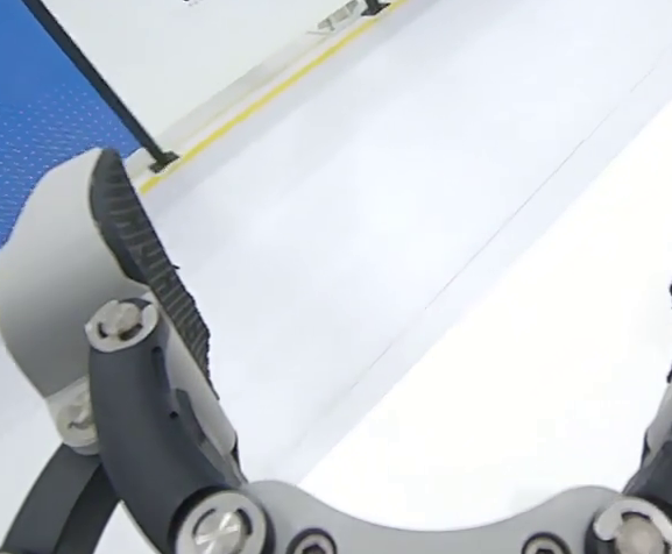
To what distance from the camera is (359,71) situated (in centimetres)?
248.5

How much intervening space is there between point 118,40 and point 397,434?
8.477 ft

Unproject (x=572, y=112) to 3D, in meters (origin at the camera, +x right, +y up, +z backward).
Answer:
(0.723, 0.496, -1.588)

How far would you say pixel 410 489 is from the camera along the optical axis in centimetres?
36.6

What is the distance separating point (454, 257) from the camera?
57.11 inches

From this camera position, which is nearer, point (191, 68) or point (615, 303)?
point (615, 303)

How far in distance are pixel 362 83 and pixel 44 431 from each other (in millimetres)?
1688

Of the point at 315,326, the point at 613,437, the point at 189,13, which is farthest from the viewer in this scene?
the point at 189,13

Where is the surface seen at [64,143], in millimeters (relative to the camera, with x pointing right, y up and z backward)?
(-1194, 588, -2564)

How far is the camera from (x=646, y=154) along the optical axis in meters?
0.45

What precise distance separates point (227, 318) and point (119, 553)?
24.36 inches

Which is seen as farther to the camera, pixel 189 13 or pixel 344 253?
pixel 189 13

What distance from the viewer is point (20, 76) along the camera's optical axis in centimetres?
237.4

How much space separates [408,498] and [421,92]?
194.5 centimetres

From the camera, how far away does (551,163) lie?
58.70 inches

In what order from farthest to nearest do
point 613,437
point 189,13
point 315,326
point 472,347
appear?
point 189,13 → point 315,326 → point 472,347 → point 613,437

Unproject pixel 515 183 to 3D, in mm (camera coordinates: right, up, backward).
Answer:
(502, 257, -1514)

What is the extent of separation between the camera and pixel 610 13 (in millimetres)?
1836

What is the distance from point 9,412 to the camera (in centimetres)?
195.2

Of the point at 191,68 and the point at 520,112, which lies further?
the point at 191,68

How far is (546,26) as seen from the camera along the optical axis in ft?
6.50

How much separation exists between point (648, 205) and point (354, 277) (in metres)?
1.18

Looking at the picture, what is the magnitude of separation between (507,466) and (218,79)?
8.944ft
